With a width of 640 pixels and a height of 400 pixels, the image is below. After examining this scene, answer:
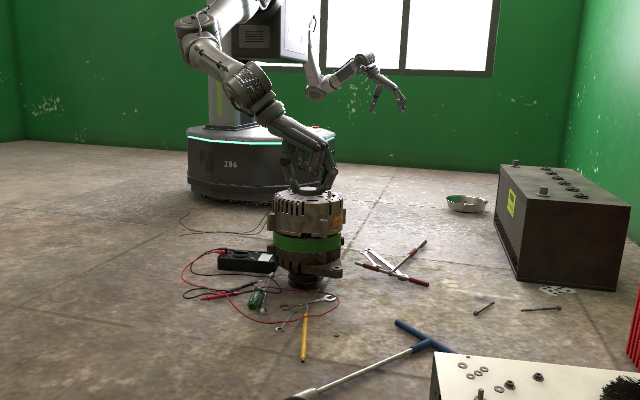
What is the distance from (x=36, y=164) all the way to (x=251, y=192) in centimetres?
144.1

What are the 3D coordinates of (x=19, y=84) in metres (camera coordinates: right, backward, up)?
(-2.029, -3.224, 0.780)

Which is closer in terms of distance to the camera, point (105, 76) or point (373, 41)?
point (373, 41)

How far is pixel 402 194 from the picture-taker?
6.620 feet

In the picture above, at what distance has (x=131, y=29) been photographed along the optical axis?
2.925m

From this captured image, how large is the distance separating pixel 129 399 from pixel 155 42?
104.29 inches

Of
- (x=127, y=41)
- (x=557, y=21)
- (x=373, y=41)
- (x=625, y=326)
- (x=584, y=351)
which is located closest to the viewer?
(x=584, y=351)

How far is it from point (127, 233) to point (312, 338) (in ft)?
2.590

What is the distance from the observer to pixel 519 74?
243.3cm

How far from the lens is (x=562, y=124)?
7.986 feet

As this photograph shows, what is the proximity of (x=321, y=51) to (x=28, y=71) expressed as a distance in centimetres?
200.7

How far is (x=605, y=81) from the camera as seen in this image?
187.9 cm

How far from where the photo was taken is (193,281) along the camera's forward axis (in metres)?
1.084

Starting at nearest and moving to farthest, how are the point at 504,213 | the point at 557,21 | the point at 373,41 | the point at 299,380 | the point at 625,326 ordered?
the point at 299,380
the point at 625,326
the point at 504,213
the point at 557,21
the point at 373,41

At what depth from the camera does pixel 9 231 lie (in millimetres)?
1387

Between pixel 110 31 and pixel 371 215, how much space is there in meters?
2.249

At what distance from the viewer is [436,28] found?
257.1 cm

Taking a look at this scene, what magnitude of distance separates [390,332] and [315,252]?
0.742 ft

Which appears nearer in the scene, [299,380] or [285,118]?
[299,380]

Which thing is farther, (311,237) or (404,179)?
(404,179)

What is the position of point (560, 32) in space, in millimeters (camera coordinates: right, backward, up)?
(1181, -2346, 823)

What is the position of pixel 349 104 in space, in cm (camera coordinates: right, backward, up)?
(16.6, -268.7, 53.7)

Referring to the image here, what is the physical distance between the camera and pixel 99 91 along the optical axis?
3079mm
